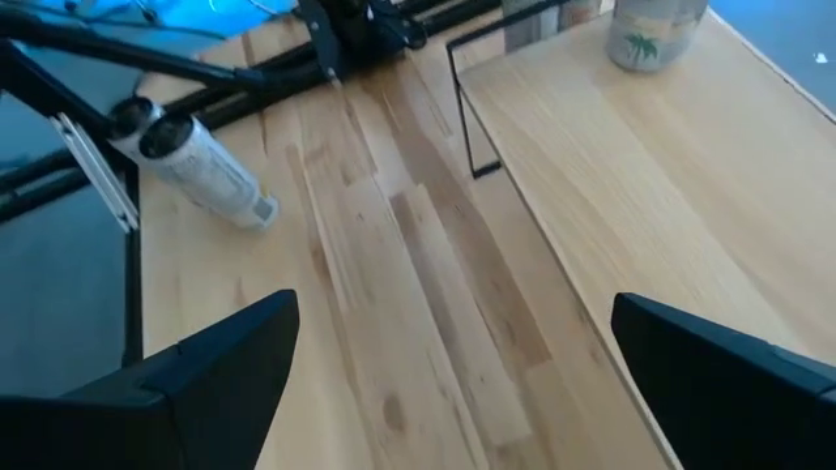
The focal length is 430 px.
What two moves in the plane at right angles to the fingers would put the TCP in line with the can seen at x=135, y=112?
=> Just 28.9 cm left and 2.4 cm up.
Determine if the end effector, advanced 20 cm along its pointing direction, would still be short of the can seen at x=135, y=112.
=> yes
In which lateral direction, left or right, does the white canned beverage seen at x=187, y=157 sit relative to the gripper?
=> Looks like left.
